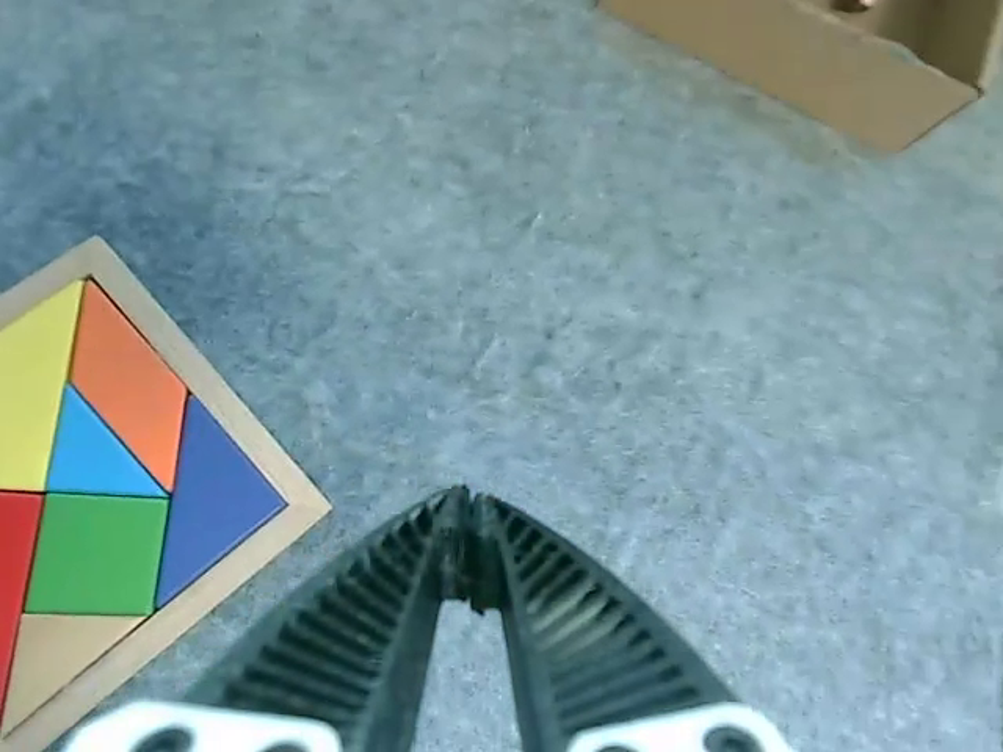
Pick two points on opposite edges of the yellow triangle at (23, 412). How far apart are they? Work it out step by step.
Actual size ≈ 5.9 cm
Endpoints: (11, 490), (42, 303)
Size in the image = √((42 − 11)² + (490 − 303)²) = 190 px
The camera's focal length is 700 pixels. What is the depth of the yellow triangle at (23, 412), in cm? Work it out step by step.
Distance from the camera = focal length × actual size / size in the image = 700 × 5.9 / 190 = 21.7 cm
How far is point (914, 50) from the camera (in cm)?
31.9
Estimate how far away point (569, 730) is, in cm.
7.6
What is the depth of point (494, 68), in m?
0.29
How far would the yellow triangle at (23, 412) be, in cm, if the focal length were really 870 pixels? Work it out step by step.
Distance from the camera = focal length × actual size / size in the image = 870 × 5.9 / 190 = 27.0 cm
